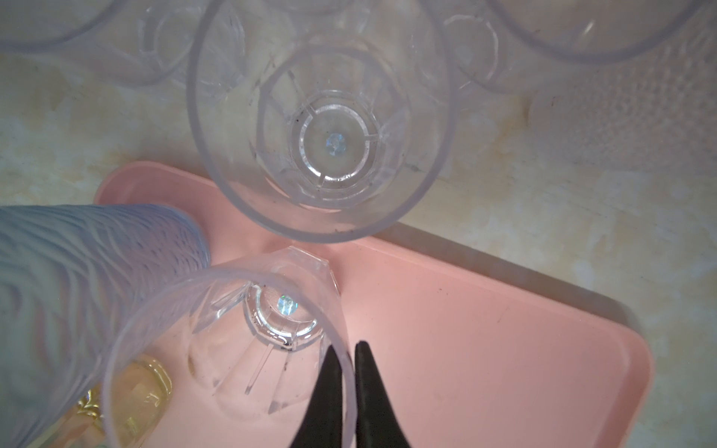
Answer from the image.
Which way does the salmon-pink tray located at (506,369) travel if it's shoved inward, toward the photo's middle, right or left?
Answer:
left
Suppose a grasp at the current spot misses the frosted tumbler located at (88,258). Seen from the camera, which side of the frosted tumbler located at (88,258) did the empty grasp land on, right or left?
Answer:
right
